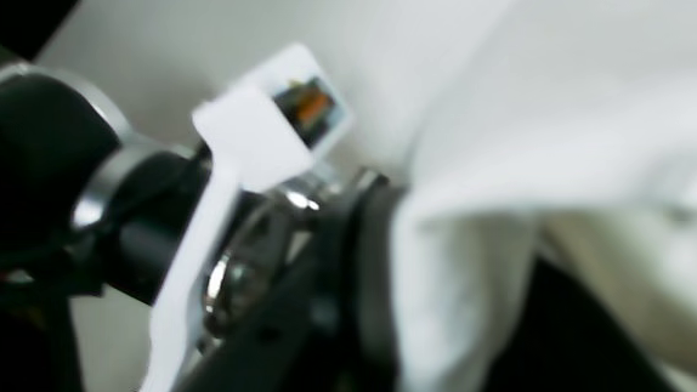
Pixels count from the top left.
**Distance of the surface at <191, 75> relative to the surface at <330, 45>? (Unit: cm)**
Roughly 13.6 cm in a straight line.

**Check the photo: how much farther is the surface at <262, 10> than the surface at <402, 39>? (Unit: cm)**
Something like 10.4 cm.

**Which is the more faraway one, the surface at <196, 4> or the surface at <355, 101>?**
Looks like the surface at <196, 4>.

